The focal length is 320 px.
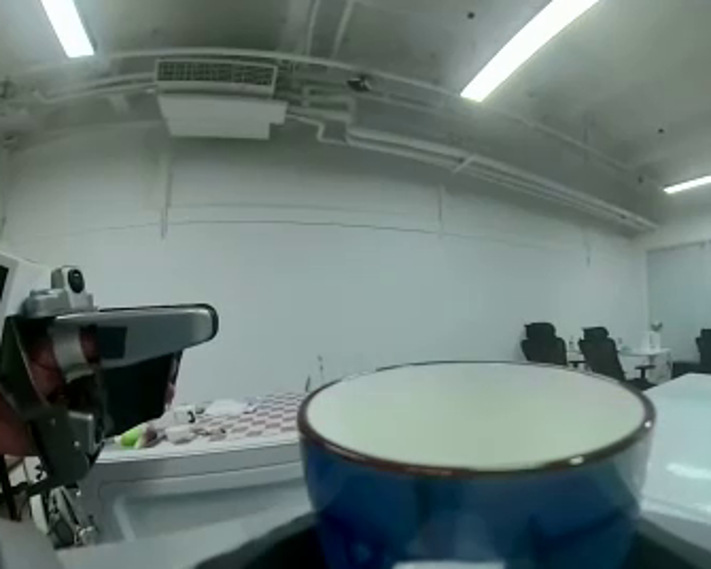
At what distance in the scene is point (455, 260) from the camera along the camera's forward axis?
11.669 feet

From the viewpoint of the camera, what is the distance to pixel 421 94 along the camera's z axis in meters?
3.06

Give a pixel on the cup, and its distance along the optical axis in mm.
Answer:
(480,487), 38 mm

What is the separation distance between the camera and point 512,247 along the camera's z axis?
375.0cm

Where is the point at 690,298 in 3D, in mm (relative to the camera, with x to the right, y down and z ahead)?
(5191, -57, 3277)

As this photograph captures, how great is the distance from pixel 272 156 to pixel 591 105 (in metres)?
3.65

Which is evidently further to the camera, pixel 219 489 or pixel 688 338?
pixel 688 338

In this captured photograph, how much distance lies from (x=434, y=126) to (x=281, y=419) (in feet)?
10.84

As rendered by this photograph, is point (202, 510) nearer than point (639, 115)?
Yes

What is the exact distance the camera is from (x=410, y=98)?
2.96 metres

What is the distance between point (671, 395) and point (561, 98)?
3.67m

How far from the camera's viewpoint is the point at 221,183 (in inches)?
125.29

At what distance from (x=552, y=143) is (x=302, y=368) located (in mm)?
4301

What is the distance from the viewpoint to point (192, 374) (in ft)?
9.60

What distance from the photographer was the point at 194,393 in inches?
114.44

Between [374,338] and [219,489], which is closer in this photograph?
[219,489]

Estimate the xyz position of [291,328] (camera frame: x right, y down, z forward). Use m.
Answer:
(-0.604, 0.394, 3.141)

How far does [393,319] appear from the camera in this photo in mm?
3328
